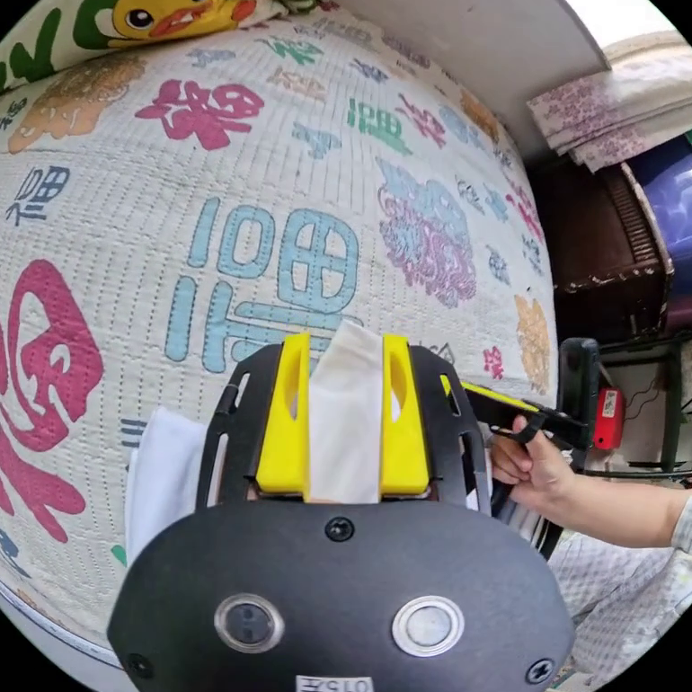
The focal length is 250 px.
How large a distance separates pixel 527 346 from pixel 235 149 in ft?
1.649

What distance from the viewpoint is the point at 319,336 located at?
0.196 m

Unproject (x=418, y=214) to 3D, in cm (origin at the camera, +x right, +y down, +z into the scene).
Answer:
(8.8, -15.8, 27.3)

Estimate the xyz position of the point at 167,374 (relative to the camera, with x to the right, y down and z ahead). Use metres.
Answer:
(-0.115, 0.020, 0.139)

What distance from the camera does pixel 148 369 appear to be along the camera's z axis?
0.436ft

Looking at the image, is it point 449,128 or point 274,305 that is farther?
point 449,128

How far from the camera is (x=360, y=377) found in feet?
0.660

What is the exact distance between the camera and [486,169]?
40.1 cm

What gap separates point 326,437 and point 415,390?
105mm

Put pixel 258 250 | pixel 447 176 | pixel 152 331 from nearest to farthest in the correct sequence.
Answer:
pixel 152 331, pixel 258 250, pixel 447 176

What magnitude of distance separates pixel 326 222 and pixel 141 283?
0.160 meters

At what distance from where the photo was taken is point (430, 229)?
10.99 inches

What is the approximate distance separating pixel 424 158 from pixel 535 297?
0.345 metres

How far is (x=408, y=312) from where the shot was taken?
9.71 inches

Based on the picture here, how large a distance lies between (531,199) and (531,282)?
0.352 meters

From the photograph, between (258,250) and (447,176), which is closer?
(258,250)

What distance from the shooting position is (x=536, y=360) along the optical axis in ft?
1.294

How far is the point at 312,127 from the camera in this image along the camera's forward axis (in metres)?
0.211

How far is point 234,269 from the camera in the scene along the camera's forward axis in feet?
0.552

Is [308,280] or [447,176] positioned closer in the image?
[308,280]

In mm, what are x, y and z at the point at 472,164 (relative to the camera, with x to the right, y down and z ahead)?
(245, -344, 371)

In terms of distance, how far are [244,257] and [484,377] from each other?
1.003 ft

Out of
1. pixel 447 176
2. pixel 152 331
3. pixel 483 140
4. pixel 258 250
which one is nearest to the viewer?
pixel 152 331
